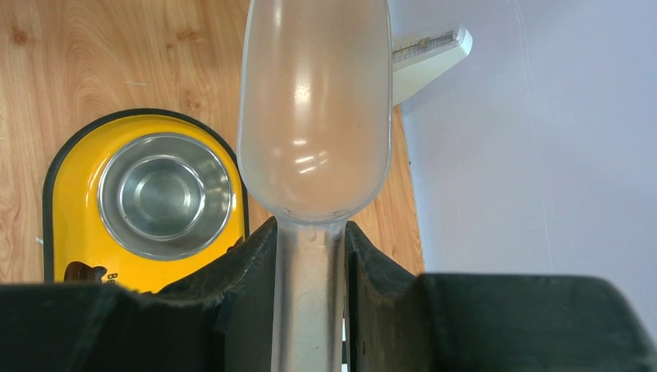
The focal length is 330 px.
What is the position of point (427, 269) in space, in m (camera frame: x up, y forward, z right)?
(-0.186, 0.725, 0.223)

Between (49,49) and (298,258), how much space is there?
388 mm

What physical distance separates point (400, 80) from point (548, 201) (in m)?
0.314

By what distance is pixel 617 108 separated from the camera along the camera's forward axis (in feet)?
1.513

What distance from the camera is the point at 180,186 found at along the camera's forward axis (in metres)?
0.405

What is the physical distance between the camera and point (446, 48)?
49.6 cm

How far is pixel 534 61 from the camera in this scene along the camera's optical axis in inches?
20.72

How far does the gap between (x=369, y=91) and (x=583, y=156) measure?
52.2cm

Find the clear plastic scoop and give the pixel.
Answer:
(314,116)

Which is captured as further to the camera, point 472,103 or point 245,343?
point 472,103

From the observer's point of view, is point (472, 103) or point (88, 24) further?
point (472, 103)

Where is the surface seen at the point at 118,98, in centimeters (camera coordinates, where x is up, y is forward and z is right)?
(9.7, 37.6, -23.7)

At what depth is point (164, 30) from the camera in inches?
16.28

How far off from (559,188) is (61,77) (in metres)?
0.684

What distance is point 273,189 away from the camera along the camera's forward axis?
4.96 inches

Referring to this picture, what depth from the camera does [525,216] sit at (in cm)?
56.6

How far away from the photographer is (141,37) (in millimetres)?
396

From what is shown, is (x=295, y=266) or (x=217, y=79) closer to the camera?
(x=295, y=266)
